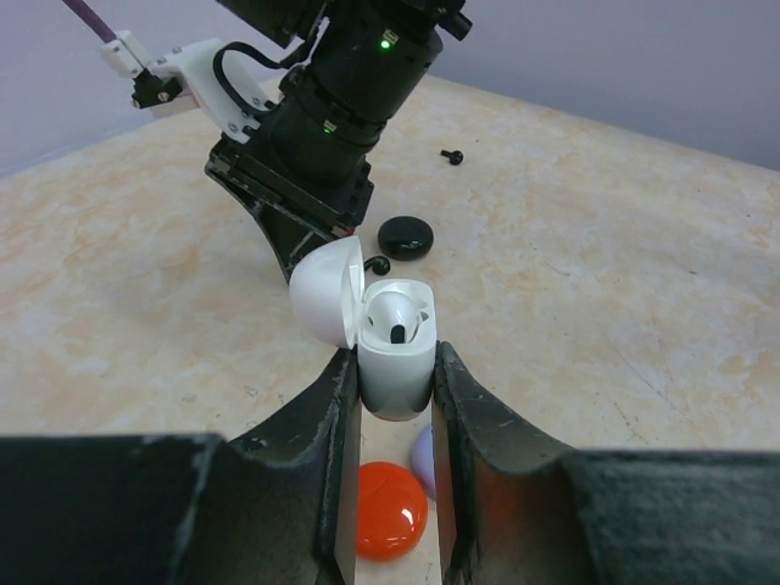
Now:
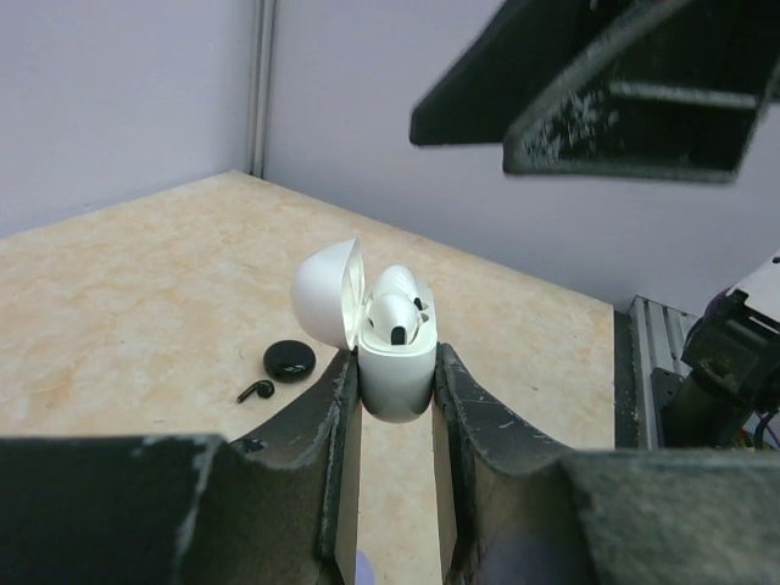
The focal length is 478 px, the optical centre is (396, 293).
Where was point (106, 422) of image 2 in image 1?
[229, 294]
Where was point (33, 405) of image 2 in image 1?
[166, 277]
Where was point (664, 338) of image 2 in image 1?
out of view
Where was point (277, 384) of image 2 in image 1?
[393, 261]
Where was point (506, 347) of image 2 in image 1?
[656, 227]
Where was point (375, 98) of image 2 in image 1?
out of view
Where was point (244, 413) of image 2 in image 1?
hidden
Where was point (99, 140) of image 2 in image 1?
[207, 23]
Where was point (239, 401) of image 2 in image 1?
hidden
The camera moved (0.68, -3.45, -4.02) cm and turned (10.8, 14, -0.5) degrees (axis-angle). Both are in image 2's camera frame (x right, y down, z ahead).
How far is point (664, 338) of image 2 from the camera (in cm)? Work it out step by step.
Match in image 1: out of view, so can't triangulate
Depth by eye ≈ 66.7 cm
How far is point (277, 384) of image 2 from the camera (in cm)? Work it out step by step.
Match in image 1: (393, 261)
Lens distortion: small
Corrected for the turn = (393, 261) rotated by (-10.8, -14, 0.5) degrees = (273, 352)
Disparity in y = 352 - 384 = -32 px
Pixels from centre = 352 - 293 = 59 px
Depth = (focal length * move down - pixels from centre * move ahead) / disparity = (478 * (-3.45) - 59 * (-4.02)) / (-32) = (-1649.1 - (-237.18)) / (-32) = -1411.92 / (-32) = 44.1 cm
